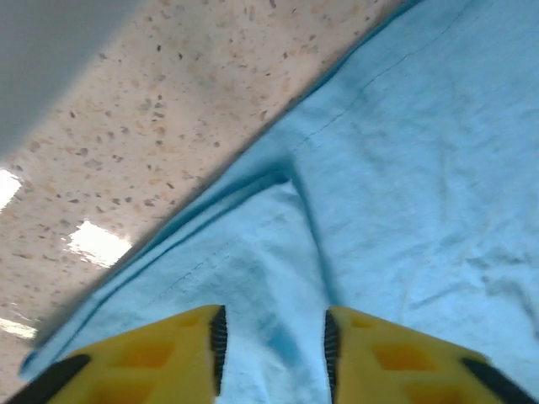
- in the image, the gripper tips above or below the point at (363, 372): above
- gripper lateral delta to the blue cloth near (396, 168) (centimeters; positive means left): -6
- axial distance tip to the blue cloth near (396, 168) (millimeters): 80
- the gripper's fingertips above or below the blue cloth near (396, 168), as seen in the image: below
